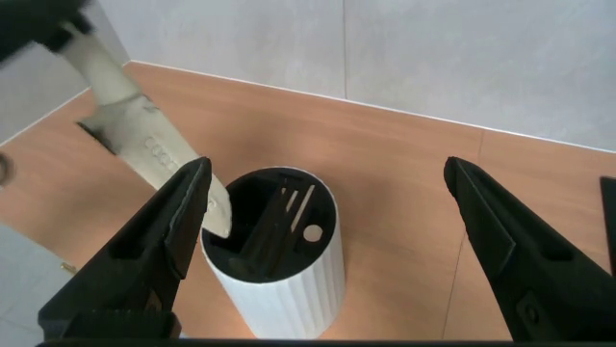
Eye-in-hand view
The z-distance from the camera to the surface at (276, 112) is 80.4 cm.
The estimated depth of the surface at (46, 242) from the camera is 61.2 cm.
Looking at the surface at (528, 117) and the surface at (143, 69), the one further back is the surface at (143, 69).
